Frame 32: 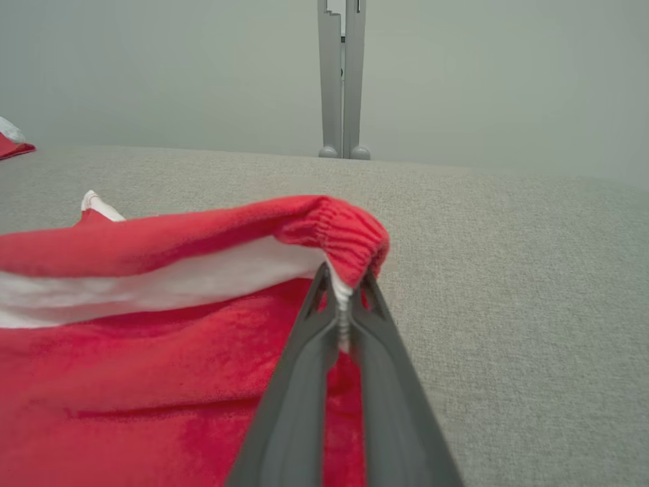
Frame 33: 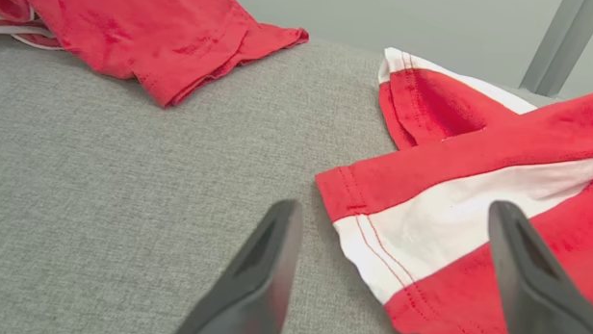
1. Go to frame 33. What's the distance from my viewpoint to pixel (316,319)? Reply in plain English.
Relative to the camera, pixel (316,319) sits at a depth of 18.8 centimeters.
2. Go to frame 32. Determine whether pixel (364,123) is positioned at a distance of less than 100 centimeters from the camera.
Yes
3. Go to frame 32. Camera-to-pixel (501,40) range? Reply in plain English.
Looking through the camera, pixel (501,40) is about 51.4 centimeters away.
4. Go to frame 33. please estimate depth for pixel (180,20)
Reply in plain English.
Pixel (180,20) lies at roughly 31.5 centimeters from the camera.
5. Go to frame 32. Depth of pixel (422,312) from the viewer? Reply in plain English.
Looking through the camera, pixel (422,312) is about 20.9 centimeters away.
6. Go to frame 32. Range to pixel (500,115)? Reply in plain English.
The camera depth at pixel (500,115) is 58.8 centimeters.
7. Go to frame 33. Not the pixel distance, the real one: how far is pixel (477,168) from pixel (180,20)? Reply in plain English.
From pixel (477,168) to pixel (180,20) it is 20.7 centimeters.
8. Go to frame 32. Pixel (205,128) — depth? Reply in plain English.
The camera depth at pixel (205,128) is 69.6 centimeters.
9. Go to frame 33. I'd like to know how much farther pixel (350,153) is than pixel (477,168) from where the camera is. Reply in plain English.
The depth of pixel (350,153) minus the depth of pixel (477,168) comes out to 4.7 centimeters.
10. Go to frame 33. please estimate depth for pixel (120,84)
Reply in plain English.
Pixel (120,84) has a depth from the camera of 29.3 centimeters.
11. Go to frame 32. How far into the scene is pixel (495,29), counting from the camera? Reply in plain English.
Pixel (495,29) is at a depth of 50.6 centimeters.
